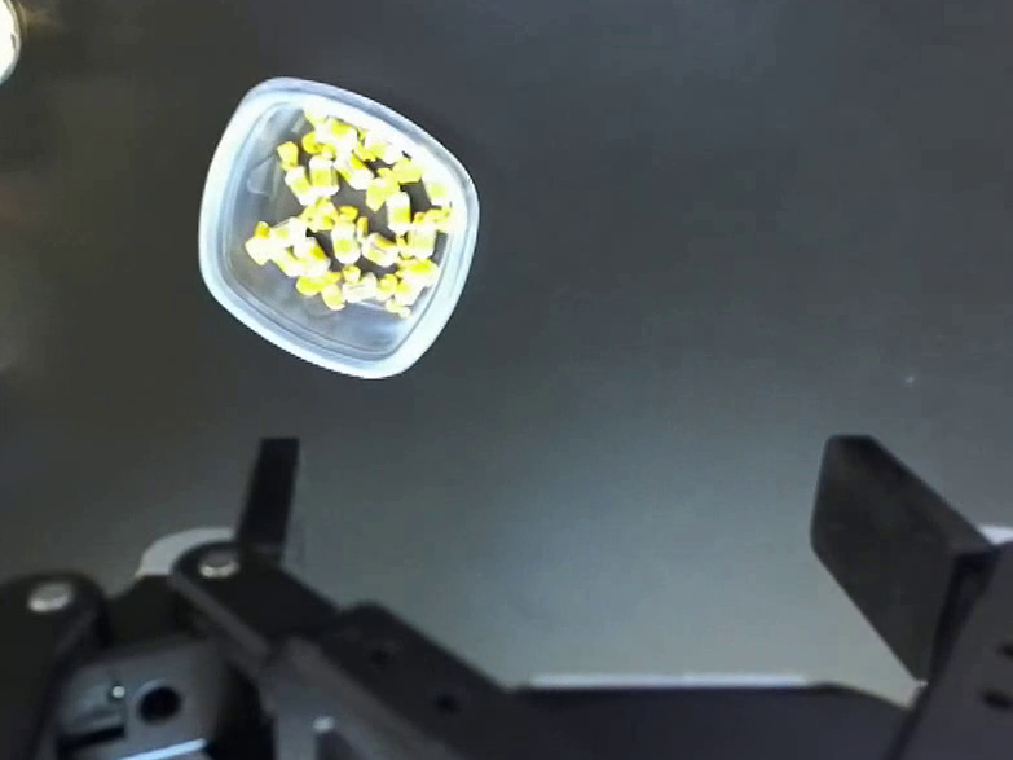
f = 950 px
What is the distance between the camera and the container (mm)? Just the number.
684
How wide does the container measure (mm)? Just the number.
183
